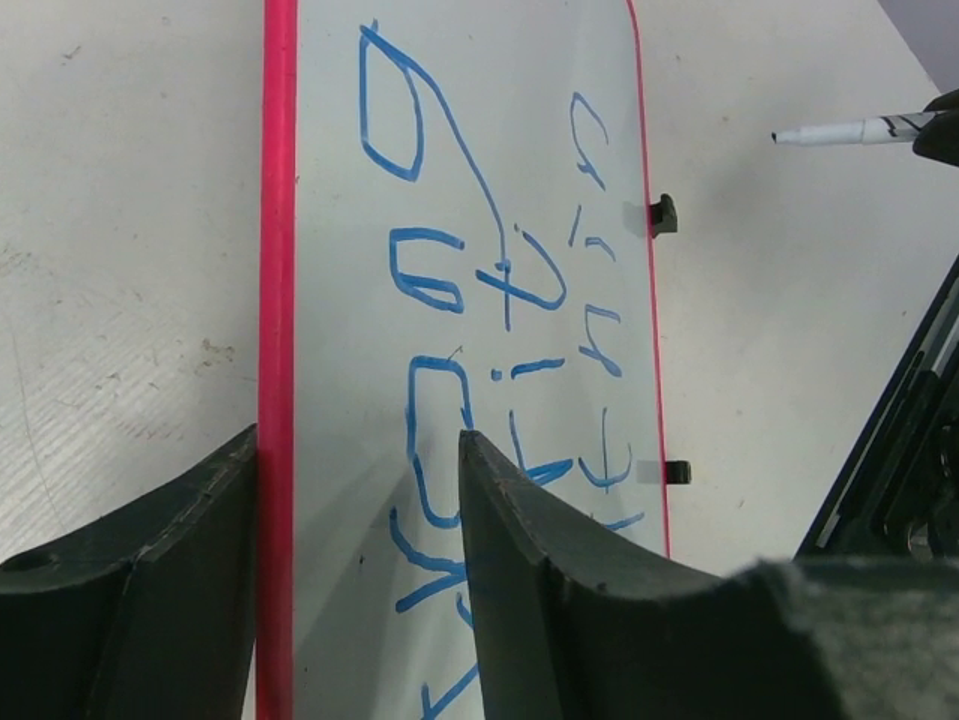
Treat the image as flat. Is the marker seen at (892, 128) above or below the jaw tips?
above
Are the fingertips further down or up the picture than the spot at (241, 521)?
up
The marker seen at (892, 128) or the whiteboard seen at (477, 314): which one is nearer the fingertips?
whiteboard
